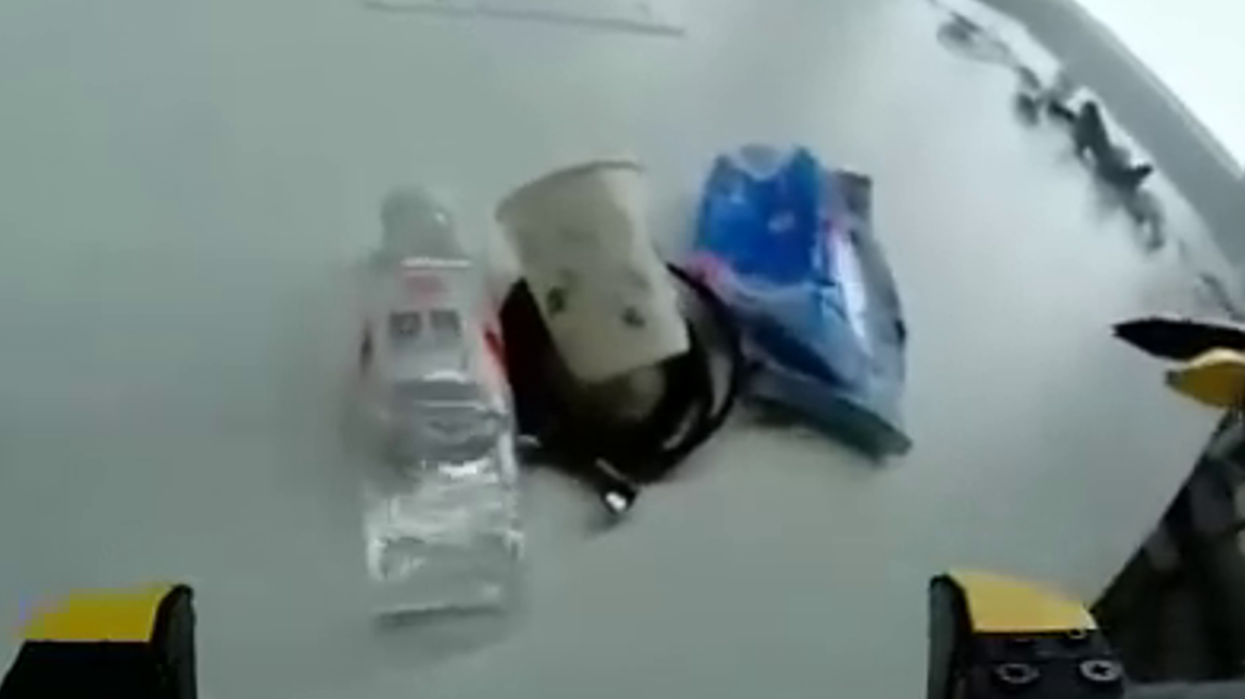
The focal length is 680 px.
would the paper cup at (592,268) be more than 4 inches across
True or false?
False

